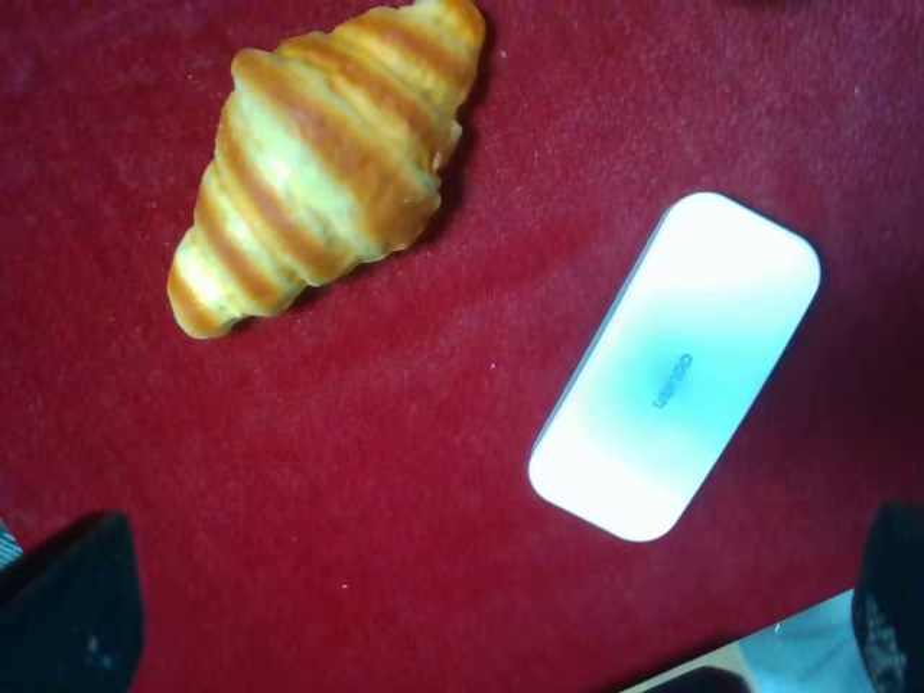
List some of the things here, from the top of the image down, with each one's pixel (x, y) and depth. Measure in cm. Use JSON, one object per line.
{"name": "croissant", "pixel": [331, 149], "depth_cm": 28.8}
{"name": "white rectangular case", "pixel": [718, 292], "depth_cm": 31.4}

